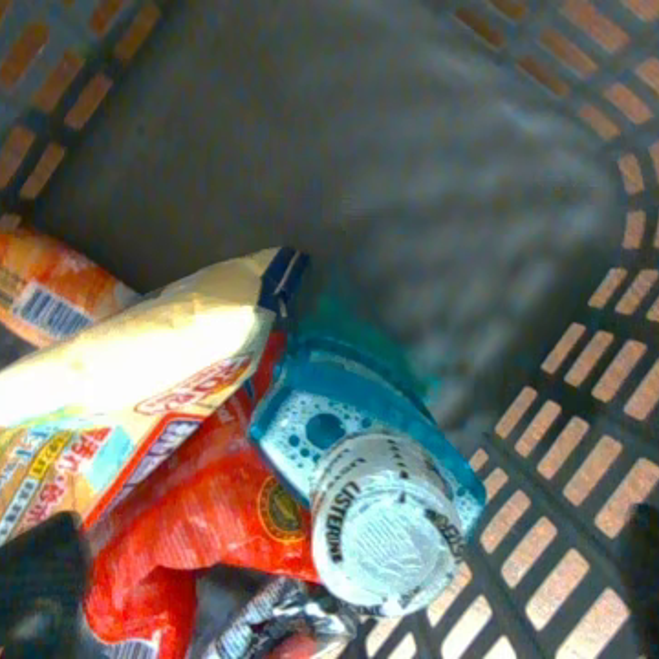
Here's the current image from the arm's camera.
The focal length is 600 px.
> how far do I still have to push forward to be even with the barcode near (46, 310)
14 centimetres
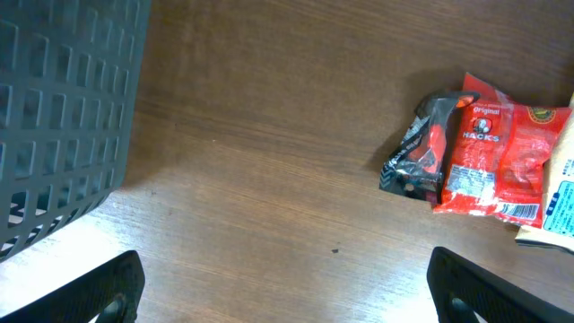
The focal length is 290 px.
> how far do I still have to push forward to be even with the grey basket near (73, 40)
17 centimetres
